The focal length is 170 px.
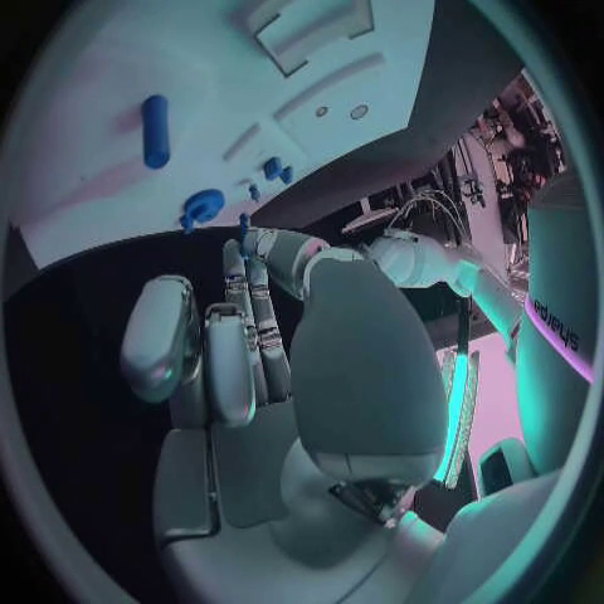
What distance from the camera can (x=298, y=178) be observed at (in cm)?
28.3

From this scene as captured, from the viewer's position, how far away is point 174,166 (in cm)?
12.5

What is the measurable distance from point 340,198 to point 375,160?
22.9cm

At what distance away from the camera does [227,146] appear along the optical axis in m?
0.14

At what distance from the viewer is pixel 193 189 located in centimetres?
17.8

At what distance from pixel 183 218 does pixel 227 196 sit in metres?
0.08

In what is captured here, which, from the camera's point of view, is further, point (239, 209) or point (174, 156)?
point (239, 209)

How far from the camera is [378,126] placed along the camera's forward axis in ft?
0.60

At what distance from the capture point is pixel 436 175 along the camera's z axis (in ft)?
1.52

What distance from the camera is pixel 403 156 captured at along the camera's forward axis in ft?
1.01

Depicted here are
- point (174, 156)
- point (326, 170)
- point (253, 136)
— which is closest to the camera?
point (174, 156)

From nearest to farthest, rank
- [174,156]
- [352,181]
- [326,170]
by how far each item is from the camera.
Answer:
[174,156], [326,170], [352,181]

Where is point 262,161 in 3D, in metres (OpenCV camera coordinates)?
(-0.047, -0.146, 0.191)

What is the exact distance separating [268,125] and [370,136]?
0.572 ft

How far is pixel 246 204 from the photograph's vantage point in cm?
29.9

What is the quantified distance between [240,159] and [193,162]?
0.187 feet

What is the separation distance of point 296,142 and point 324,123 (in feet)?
0.13

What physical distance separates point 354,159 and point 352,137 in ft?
0.29

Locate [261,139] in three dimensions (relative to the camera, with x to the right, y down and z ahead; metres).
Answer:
(-0.041, -0.142, 0.151)

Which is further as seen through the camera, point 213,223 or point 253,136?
point 213,223

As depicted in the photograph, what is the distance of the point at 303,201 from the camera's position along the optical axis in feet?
1.45

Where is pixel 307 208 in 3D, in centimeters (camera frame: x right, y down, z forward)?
(2.9, -23.6, 50.9)

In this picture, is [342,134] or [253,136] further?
[342,134]
